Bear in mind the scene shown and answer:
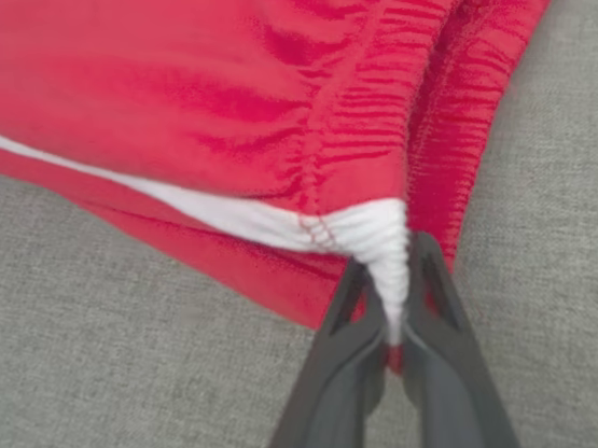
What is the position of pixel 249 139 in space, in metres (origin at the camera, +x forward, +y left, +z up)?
(0.130, 0.012, 0.020)

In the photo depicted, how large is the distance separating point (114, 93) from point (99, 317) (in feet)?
0.202

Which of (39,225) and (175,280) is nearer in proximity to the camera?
(175,280)

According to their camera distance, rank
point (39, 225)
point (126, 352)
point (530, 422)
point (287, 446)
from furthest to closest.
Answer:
point (39, 225)
point (126, 352)
point (530, 422)
point (287, 446)

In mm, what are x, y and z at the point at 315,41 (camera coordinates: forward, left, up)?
(140, -4, 48)

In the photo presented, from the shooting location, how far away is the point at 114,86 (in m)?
0.155

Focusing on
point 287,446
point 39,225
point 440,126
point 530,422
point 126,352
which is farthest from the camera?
point 39,225

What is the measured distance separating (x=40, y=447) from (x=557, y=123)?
0.157 meters

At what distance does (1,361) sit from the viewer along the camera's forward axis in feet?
0.538

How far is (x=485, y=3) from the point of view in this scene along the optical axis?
5.51 inches

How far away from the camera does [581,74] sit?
5.25 inches

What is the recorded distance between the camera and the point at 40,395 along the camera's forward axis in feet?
0.502

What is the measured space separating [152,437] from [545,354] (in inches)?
3.69

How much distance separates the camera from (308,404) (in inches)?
2.67

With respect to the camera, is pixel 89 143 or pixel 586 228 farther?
pixel 89 143

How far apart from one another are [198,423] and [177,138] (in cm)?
6.9

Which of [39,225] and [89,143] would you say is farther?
[39,225]

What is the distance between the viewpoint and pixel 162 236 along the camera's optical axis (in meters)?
0.156

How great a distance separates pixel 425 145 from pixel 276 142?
3.6 cm

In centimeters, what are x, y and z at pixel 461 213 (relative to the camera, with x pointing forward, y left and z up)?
(11.9, -3.8, 0.2)

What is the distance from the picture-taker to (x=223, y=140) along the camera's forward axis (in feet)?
0.440

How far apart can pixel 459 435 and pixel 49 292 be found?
14.0 centimetres

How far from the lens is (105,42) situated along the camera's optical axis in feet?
0.547
